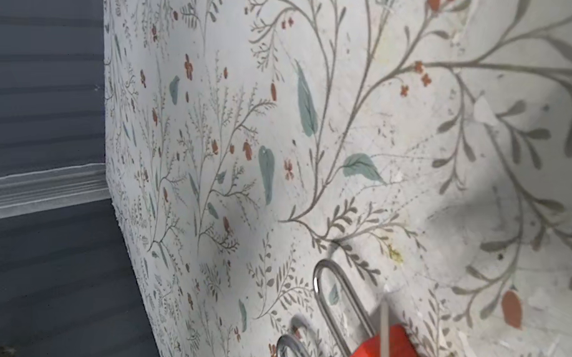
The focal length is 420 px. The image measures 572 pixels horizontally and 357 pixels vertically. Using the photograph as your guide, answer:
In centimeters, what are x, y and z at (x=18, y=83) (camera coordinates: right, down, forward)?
(-34.4, -11.8, 67.5)

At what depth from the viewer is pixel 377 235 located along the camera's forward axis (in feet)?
0.545

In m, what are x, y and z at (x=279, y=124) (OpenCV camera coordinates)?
(-0.001, -0.026, 0.223)

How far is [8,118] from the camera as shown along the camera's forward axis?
2.361 feet

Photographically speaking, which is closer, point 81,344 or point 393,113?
point 393,113

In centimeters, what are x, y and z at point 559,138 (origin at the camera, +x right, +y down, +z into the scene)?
(6.8, -1.0, 9.2)

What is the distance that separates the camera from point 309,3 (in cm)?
18.1

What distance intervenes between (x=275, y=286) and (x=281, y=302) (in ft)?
0.033

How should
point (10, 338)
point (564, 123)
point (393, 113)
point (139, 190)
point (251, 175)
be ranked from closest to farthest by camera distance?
point (564, 123)
point (393, 113)
point (251, 175)
point (139, 190)
point (10, 338)

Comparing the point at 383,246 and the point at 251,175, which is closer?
the point at 383,246

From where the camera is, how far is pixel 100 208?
2.850 feet

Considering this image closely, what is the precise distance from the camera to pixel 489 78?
108mm

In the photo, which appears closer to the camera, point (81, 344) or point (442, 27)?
point (442, 27)

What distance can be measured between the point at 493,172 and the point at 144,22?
373 mm

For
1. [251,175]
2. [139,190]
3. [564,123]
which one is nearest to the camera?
[564,123]

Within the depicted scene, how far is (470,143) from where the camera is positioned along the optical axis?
0.117 metres

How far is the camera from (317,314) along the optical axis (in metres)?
0.224

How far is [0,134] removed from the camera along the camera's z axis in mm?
738

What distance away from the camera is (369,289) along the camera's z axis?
17.7 centimetres

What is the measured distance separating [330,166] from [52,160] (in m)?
0.748

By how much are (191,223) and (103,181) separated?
52.0cm

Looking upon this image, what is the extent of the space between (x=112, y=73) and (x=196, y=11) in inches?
12.84

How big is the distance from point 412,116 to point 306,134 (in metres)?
0.072
